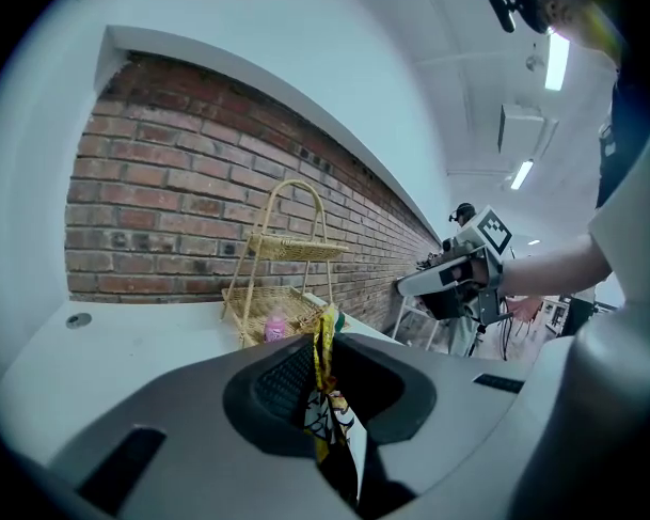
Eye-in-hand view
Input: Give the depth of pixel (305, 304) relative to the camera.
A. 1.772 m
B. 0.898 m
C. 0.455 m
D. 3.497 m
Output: C
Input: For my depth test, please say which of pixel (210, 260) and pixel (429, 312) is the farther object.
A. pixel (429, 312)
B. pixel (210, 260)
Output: B
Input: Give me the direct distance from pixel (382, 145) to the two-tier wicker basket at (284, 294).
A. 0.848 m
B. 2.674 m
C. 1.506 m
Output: A
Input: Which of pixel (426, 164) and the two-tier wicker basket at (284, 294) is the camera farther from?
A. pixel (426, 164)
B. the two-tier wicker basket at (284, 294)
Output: A
